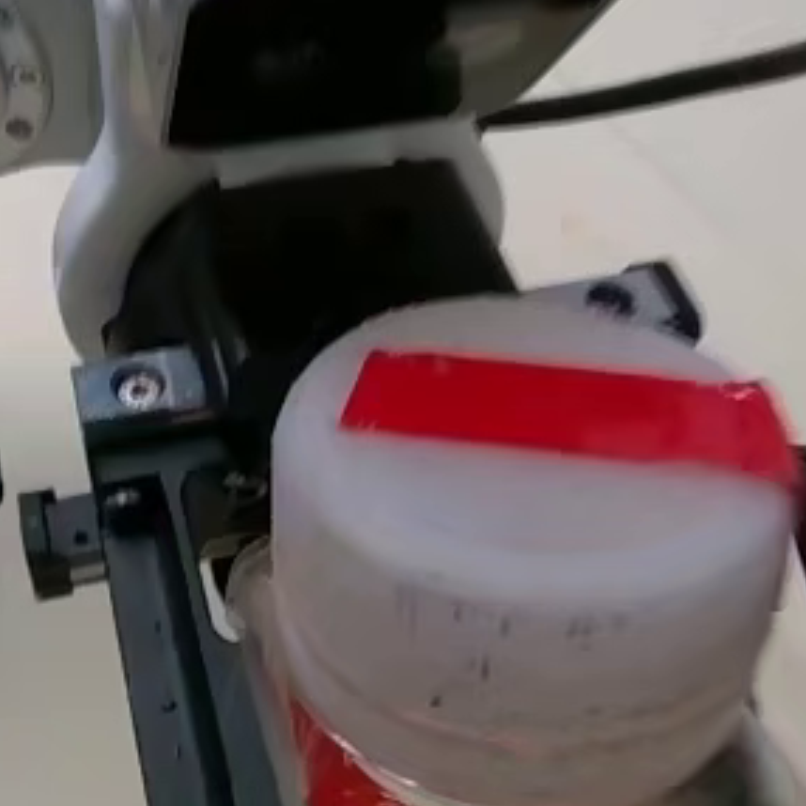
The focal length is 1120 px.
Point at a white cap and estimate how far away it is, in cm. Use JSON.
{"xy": [525, 632], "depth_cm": 7.8}
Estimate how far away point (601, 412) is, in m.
0.09
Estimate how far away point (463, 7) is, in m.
0.09
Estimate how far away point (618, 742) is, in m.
0.08
